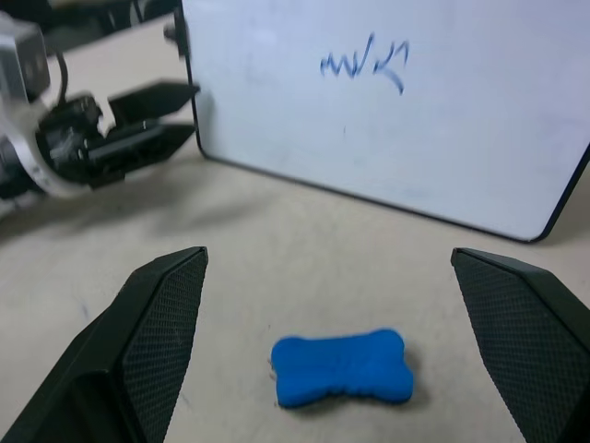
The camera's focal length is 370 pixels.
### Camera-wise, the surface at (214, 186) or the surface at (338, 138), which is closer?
The surface at (338, 138)

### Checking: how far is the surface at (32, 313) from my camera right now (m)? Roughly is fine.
0.24 metres

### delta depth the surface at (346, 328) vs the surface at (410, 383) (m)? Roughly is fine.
0.04 metres

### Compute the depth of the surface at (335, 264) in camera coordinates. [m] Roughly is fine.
0.25 metres

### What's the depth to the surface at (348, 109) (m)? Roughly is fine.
0.25 metres

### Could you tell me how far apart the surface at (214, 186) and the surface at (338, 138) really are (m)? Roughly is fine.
0.12 metres

